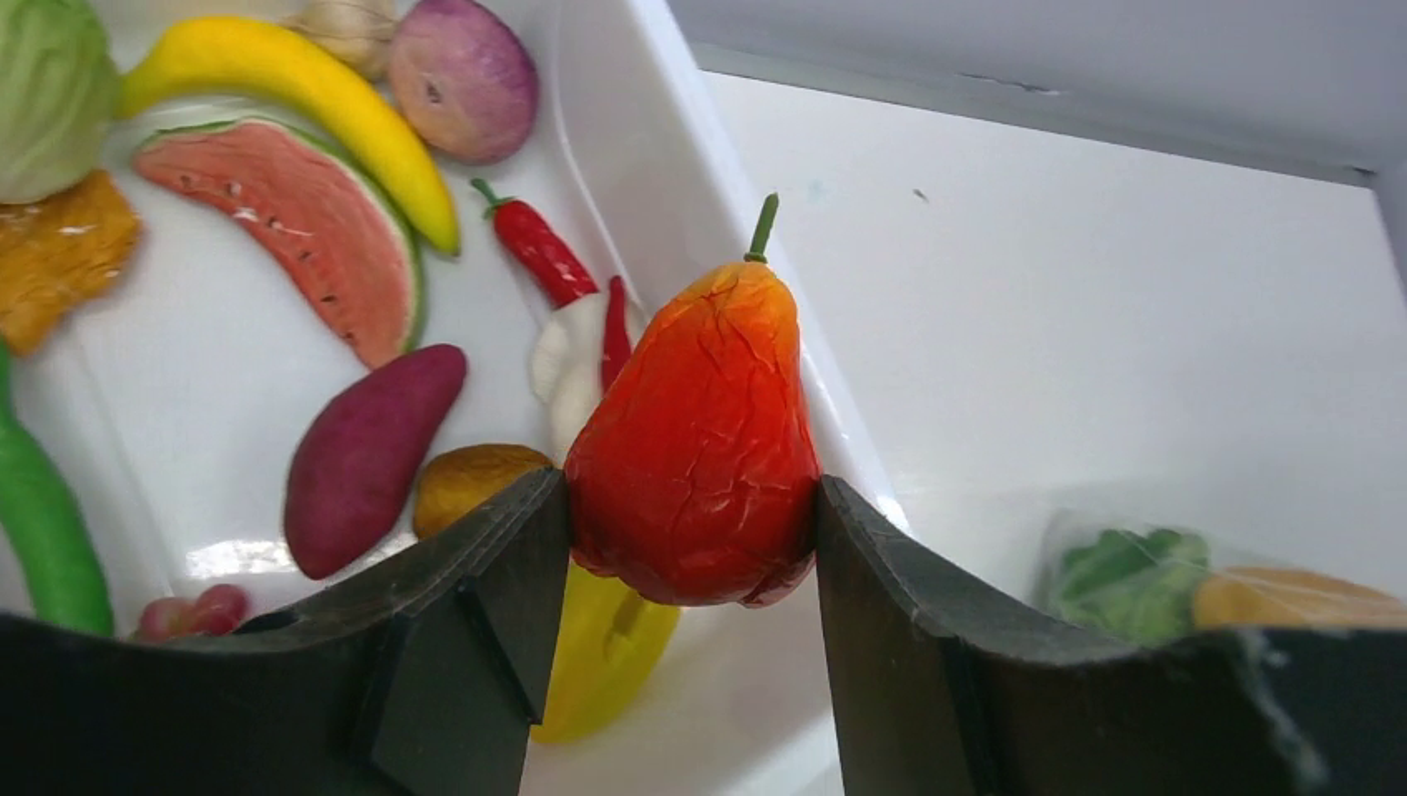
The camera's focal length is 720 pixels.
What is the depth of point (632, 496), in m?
0.138
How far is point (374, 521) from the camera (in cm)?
30.0
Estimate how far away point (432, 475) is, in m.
0.309
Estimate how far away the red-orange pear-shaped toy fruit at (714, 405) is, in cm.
14.8
